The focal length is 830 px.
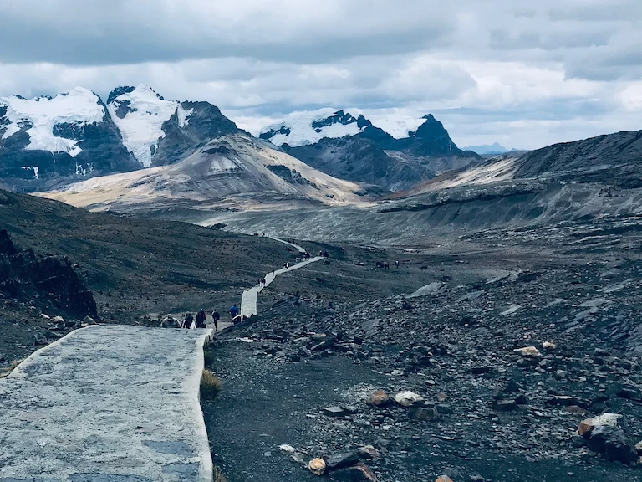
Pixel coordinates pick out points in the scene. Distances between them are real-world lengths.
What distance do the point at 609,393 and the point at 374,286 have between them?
50259 mm

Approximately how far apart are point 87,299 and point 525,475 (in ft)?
96.8

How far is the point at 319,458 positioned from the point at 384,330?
1477cm

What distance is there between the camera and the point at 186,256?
7831 centimetres

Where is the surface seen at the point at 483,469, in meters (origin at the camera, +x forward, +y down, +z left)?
(14.28, 3.92, -2.79)

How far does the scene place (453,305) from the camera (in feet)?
107

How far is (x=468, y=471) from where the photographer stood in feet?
46.4

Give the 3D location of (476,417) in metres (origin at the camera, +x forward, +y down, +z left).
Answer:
(16.88, 3.58, -3.16)

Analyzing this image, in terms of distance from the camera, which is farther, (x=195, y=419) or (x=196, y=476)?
(x=195, y=419)

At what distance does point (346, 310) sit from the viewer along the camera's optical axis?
1388 inches

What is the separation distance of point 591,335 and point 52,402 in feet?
50.6

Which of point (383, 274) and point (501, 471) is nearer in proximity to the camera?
point (501, 471)

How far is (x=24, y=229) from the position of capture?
69812mm

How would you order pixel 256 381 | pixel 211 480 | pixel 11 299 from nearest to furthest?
pixel 211 480 → pixel 256 381 → pixel 11 299

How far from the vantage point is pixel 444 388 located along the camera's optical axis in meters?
19.1

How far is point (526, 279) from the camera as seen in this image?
37344 mm

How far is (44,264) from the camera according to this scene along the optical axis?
39.8 meters

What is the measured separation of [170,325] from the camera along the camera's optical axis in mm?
38156

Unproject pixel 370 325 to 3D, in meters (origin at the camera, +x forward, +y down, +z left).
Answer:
(29.84, 3.01, -1.78)

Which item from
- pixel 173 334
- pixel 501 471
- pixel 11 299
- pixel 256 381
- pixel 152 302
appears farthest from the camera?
pixel 152 302

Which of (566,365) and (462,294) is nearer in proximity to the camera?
(566,365)

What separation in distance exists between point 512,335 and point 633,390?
6.69 m

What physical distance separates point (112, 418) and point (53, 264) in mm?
27454
